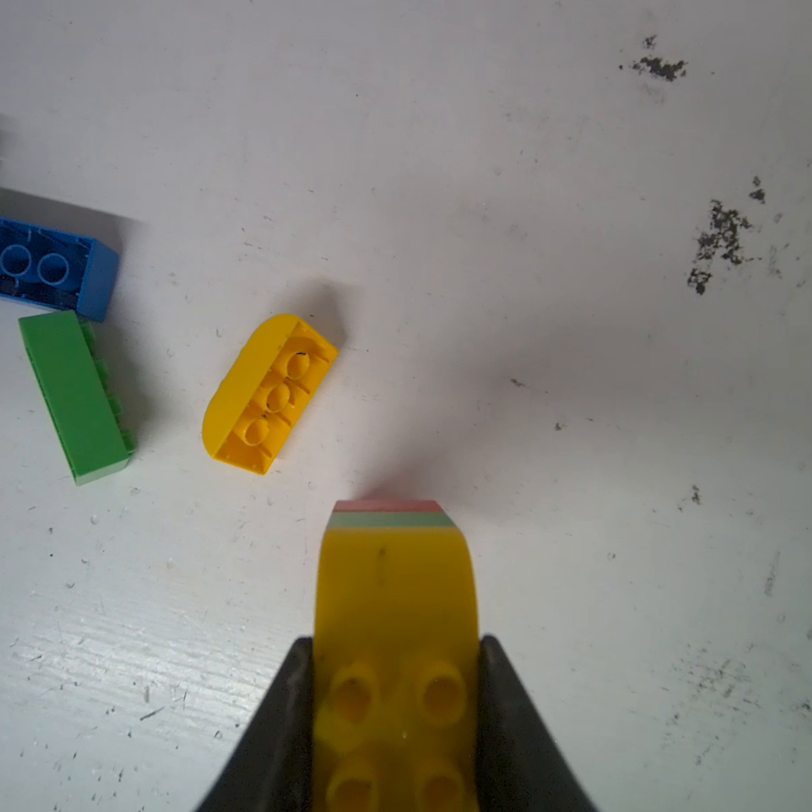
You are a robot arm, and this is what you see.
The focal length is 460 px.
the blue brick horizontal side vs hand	Left
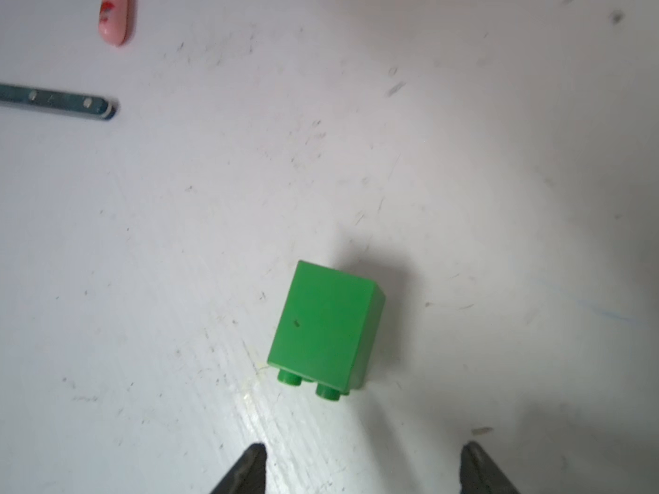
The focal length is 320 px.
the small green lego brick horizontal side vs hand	Left
